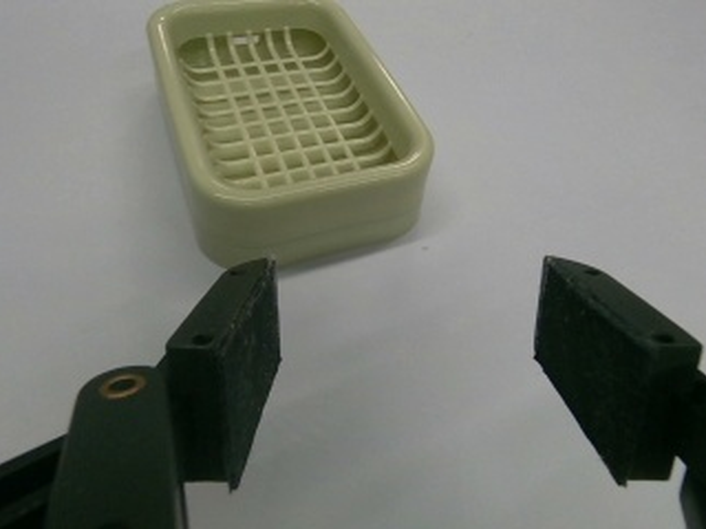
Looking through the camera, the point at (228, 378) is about 7.1 centimetres away.
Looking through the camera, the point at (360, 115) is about 19.9 centimetres away.
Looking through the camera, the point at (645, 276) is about 18.4 centimetres away.
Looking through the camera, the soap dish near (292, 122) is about 19.1 centimetres away.
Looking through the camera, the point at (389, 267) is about 17.4 centimetres away.
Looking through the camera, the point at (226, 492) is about 12.7 centimetres away.
